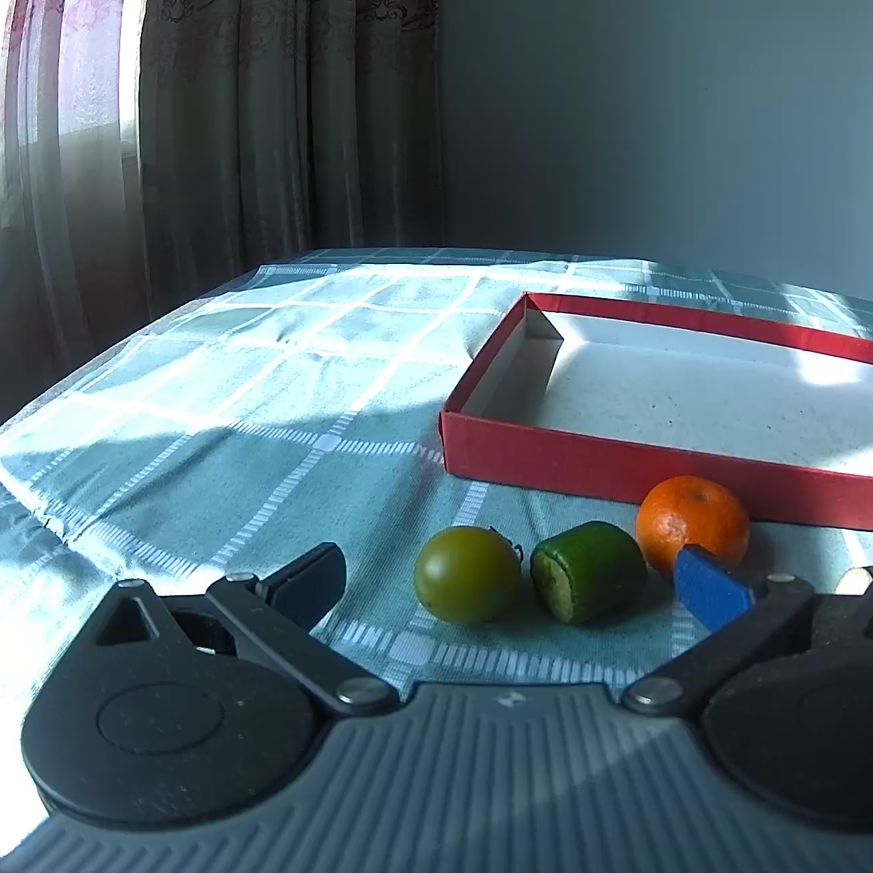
With pixel x increasing to the right, is the image centre's x minus the shallow red tray at 693,465's x-coordinate negative or positive?
Answer: negative
To find the green tomato at 468,583 in the image after spotting the orange mandarin at 693,524, should I look left or right?
Answer: left
Someone sees this photo reflected in a mirror. Which half, left or right, should they look at to find the orange mandarin at 693,524?
Answer: left
